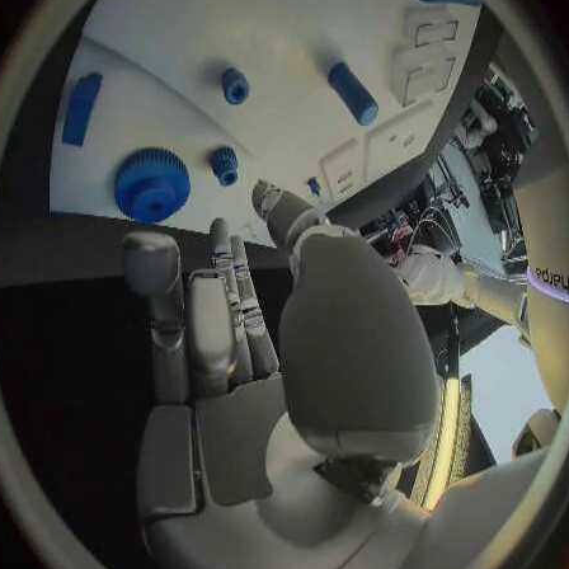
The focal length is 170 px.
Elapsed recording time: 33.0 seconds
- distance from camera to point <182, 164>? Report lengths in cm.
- It's 10.5 cm away.
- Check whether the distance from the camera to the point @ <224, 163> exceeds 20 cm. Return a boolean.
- false
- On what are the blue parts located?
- The blue parts are on a white surface.
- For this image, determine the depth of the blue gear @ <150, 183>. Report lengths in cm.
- Roughly 8.7 cm from the viewpoint.
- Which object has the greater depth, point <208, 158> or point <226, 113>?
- Looks like point <208, 158>.
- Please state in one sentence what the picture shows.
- The picture shows a wrist-camera view of a grey robotic hand in front of a white work surface with blue gears and other blue parts on it.
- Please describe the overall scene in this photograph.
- A grey, multi-fingered robotic hand reaches towards a white surface holding several blue parts, including toothed gears and cylindrical pieces. Some clear or white holders are also fixed to the surface. Cables, equipment and pale robot body parts are visible in the background on the right.
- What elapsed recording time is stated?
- 33.0 seconds
